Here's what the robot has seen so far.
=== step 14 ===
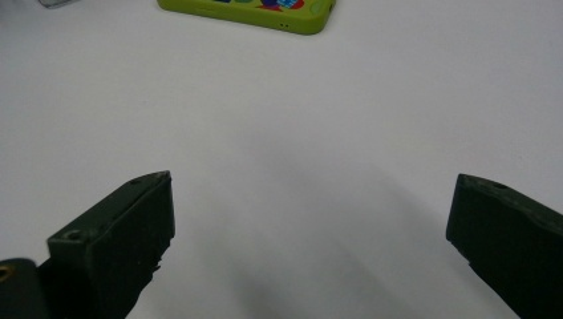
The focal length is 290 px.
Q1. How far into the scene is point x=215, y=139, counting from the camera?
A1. Looks like 16.9 centimeters.

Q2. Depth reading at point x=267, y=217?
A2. 14.0 centimeters or so.

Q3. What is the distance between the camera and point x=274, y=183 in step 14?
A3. Around 15.1 centimeters.

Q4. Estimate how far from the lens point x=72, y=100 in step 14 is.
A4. 19.1 centimeters.

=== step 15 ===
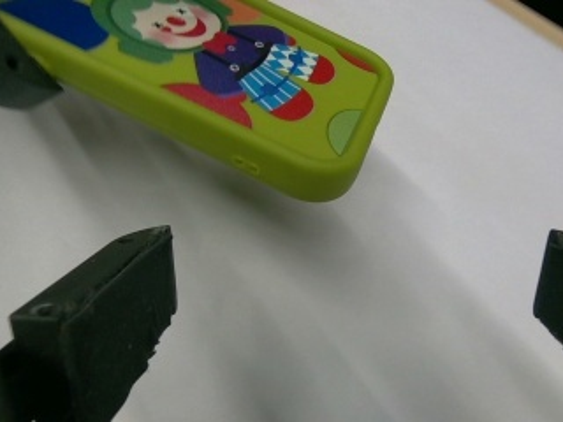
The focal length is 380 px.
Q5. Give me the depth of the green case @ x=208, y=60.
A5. The green case @ x=208, y=60 sits about 12.5 centimeters away.

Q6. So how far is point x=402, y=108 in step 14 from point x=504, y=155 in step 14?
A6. Around 5.9 centimeters, point to point.

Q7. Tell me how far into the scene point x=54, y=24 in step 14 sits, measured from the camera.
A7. About 24.6 centimeters.

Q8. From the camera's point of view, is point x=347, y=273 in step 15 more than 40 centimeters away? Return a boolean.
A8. false

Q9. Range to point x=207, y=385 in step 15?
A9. Around 13.2 centimeters.

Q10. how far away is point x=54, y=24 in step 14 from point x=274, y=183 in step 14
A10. It's about 24.9 centimeters.

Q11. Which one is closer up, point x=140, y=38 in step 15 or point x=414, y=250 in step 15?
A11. It's point x=140, y=38 in step 15.

